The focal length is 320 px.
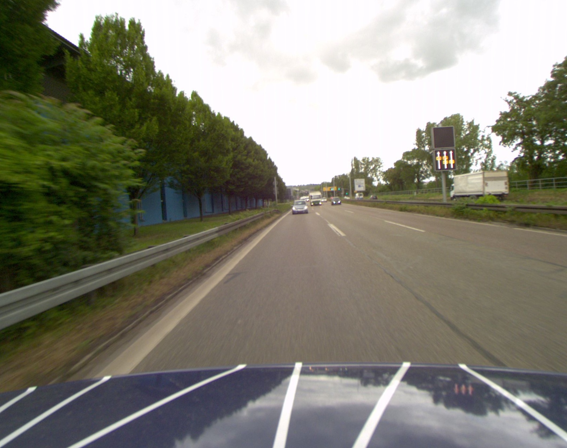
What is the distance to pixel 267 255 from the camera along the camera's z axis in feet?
32.6

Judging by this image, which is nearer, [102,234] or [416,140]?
[102,234]

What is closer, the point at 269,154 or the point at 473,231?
the point at 473,231

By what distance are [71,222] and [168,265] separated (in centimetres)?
218

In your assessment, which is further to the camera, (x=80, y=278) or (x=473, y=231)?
(x=473, y=231)

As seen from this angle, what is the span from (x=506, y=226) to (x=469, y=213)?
2776 millimetres

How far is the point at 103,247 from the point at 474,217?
1661 cm

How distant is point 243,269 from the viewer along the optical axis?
8.01 metres

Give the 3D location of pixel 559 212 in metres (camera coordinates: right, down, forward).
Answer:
(9.92, -0.40, 10.94)

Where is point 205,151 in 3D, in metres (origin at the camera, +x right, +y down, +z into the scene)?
(-6.97, -6.62, 28.99)

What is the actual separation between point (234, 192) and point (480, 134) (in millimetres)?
45630

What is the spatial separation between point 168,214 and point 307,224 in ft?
69.9

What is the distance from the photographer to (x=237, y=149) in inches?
1666

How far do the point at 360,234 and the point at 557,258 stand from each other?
760cm

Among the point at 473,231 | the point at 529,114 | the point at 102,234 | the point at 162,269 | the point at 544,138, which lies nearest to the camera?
the point at 102,234

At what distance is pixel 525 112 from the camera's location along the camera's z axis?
3667 cm

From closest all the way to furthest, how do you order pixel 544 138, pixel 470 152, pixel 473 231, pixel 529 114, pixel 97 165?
pixel 97 165, pixel 473 231, pixel 529 114, pixel 544 138, pixel 470 152

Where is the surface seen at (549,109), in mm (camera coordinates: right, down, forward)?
(25530, -10915, 28632)

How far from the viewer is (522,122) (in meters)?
36.9

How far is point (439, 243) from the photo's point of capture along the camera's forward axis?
10825mm

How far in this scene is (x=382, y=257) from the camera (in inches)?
357

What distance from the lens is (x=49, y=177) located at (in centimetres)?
381

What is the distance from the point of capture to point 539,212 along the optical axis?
11964mm
